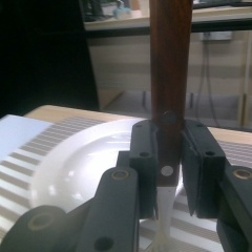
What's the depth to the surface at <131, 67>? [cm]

Estimated at 158.3 cm.

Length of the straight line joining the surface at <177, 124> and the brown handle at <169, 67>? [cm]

I get 2.1 cm.

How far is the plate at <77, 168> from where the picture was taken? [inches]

It's roughly 13.6 in from the lens.

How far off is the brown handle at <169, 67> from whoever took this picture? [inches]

I'd say 2.9 in.

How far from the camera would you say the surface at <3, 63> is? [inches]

Depth: 54.3 in.

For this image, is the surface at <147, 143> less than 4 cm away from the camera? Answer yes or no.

no

